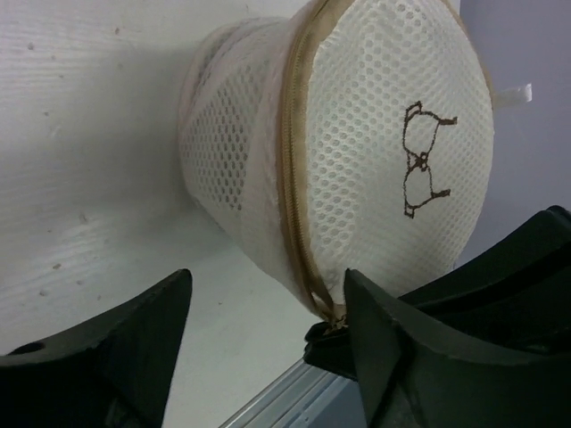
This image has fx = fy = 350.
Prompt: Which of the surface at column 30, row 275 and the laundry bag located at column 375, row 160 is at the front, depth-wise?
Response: the laundry bag located at column 375, row 160

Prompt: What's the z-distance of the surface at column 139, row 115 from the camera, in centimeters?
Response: approximately 20.7 cm

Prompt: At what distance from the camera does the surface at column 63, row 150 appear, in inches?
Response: approximately 7.1 in

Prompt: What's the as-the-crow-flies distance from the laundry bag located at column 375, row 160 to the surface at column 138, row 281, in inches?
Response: approximately 6.6 in

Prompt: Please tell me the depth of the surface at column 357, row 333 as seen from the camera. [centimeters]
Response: approximately 12.1 cm

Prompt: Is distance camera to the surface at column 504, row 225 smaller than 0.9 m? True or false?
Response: true

